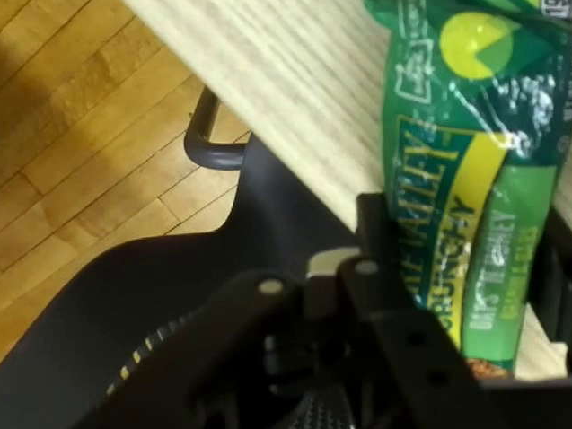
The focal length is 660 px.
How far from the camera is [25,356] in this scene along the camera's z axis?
283 millimetres

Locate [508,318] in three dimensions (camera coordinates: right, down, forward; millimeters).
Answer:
(52, 24, 152)

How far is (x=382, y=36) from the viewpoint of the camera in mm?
156

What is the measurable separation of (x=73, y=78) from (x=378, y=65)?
0.960 m

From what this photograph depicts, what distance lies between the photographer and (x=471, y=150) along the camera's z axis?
0.133 metres

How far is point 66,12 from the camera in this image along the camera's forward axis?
981 millimetres

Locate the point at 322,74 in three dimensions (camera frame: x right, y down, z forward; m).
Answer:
(0.009, -0.036, 0.165)

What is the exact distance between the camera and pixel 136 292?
0.339 metres

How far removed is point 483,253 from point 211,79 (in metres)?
0.083

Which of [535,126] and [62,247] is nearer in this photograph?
[535,126]

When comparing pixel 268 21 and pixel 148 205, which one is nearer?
pixel 268 21

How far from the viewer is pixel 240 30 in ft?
0.539

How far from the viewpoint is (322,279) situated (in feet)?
0.440

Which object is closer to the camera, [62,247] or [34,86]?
[34,86]

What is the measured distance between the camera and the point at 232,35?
165 mm

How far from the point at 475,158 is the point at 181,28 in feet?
0.273

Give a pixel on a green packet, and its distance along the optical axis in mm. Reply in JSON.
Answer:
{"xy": [487, 149], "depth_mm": 132}

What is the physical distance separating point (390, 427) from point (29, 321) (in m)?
1.357
